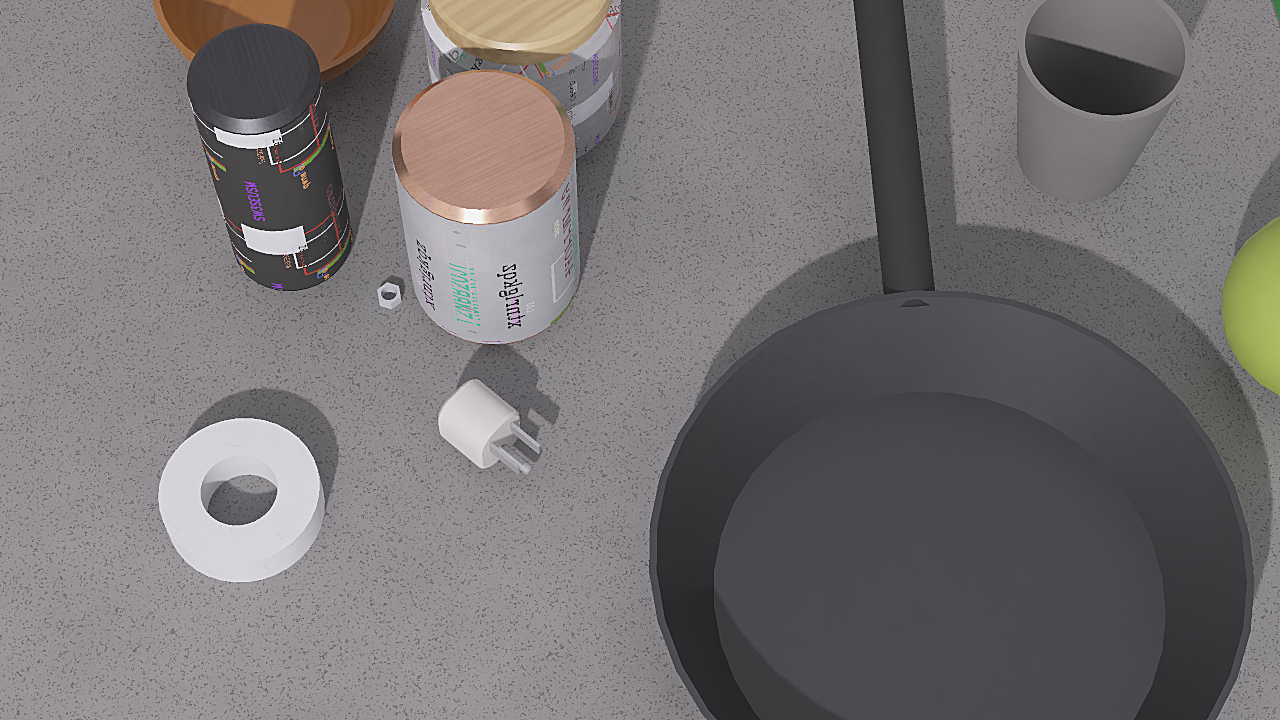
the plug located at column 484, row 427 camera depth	1.003 metres
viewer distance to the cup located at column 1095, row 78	1.092 metres
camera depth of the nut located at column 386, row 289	1.065 metres
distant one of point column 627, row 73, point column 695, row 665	point column 627, row 73
